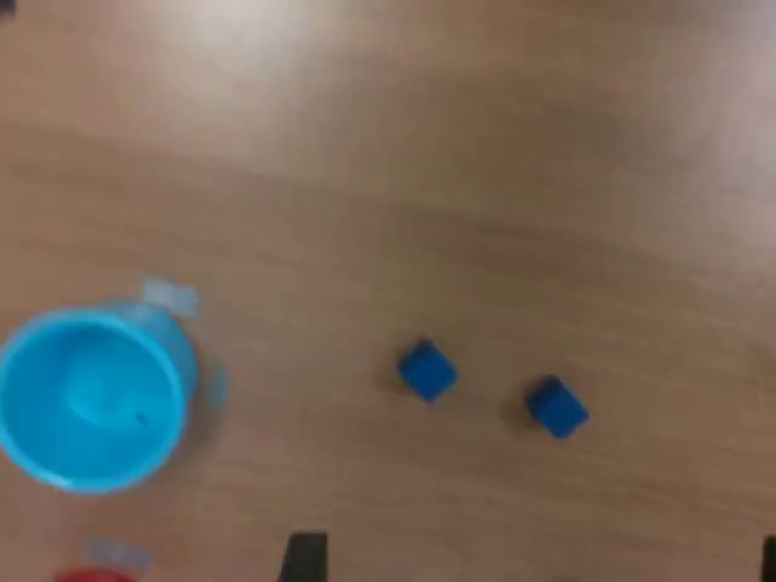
From where the picture was taken, the light blue cup is about 45.3 cm away.
The physical width of the cube @ (553, 405) comes out to 3.4 cm.
In camera coordinates, the cube @ (553, 405) has a depth of 44.9 cm.
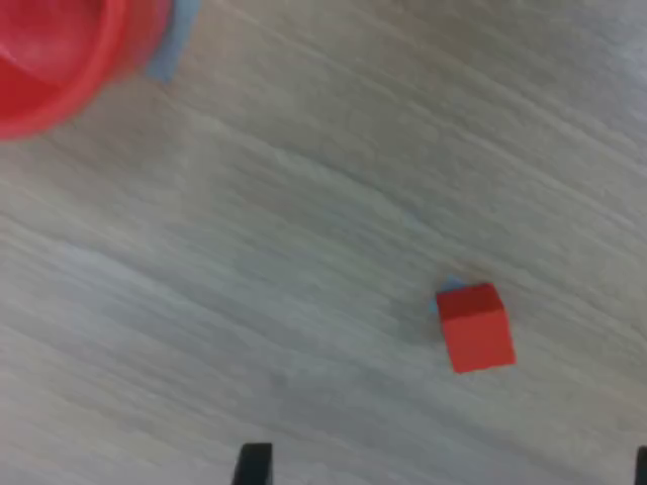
From where the picture was taken, the red cup is about 23.7 cm away.
In camera coordinates, the cube has a depth of 24.6 cm.
